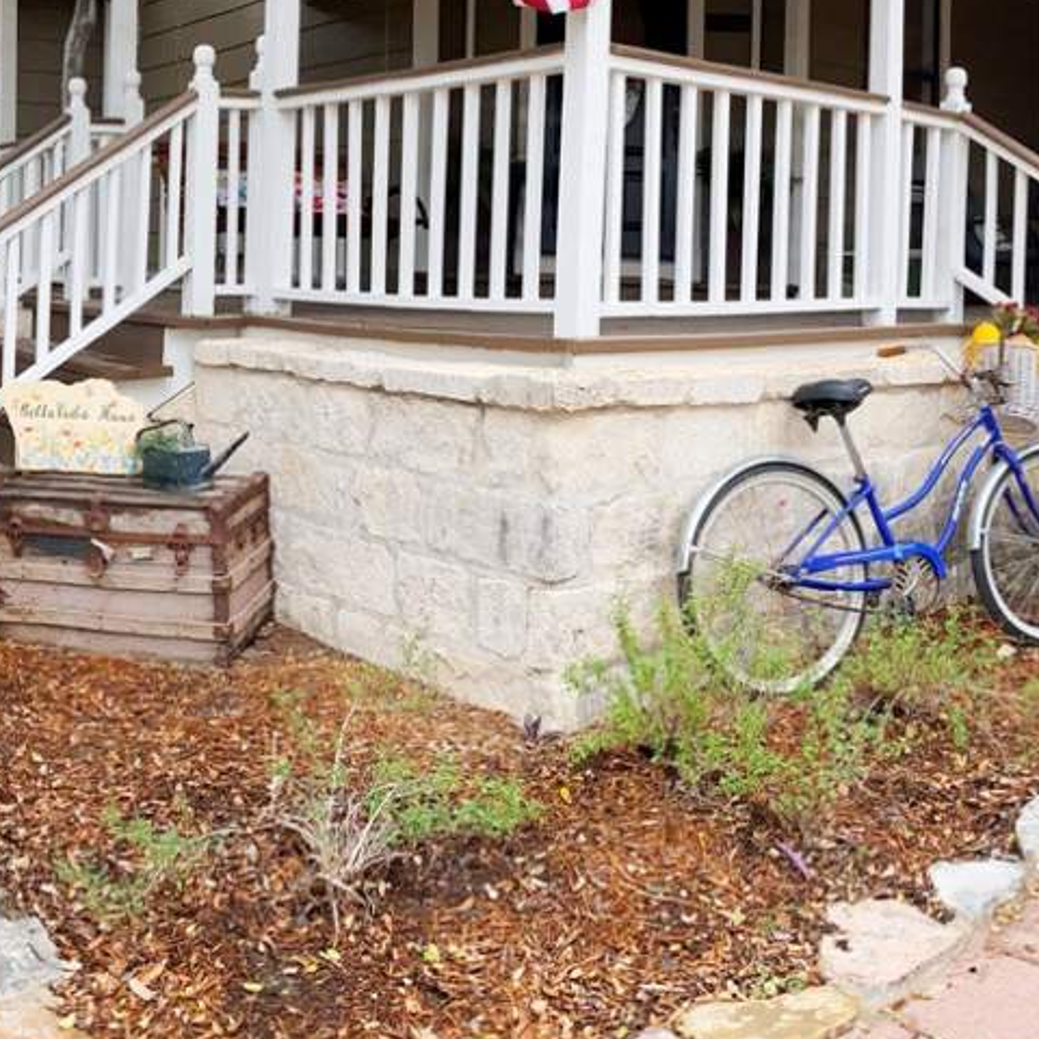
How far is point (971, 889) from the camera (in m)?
2.973
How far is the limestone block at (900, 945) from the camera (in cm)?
271.7
